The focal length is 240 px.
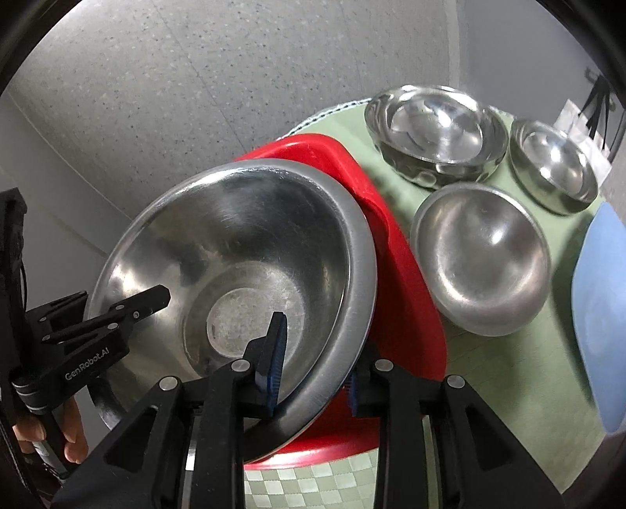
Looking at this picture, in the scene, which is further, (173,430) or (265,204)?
(265,204)

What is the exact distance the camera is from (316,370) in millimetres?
79

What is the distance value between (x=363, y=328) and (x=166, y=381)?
2.88 inches

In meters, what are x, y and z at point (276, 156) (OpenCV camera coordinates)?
(-0.023, -0.077, 0.167)

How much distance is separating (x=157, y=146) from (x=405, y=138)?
2.891ft

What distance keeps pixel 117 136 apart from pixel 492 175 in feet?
3.332

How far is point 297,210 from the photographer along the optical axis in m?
0.147

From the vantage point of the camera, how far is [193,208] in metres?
0.172

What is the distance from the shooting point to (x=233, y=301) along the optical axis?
187mm

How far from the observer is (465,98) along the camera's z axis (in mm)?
155

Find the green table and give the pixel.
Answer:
(509,372)

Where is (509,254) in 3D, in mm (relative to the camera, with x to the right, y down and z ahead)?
(140, -4, 123)

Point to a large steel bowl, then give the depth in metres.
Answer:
[235,266], 0.195 metres

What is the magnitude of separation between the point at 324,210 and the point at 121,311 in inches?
5.51

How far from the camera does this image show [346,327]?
0.280ft

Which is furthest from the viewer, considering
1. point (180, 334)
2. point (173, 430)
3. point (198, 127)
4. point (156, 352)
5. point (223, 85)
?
point (198, 127)

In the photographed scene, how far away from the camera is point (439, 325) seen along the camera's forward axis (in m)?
0.087

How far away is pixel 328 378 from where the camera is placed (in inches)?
2.98

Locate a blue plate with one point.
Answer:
[603, 313]

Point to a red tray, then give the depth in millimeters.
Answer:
(399,282), 101 millimeters

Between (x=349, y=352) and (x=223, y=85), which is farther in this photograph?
(x=223, y=85)
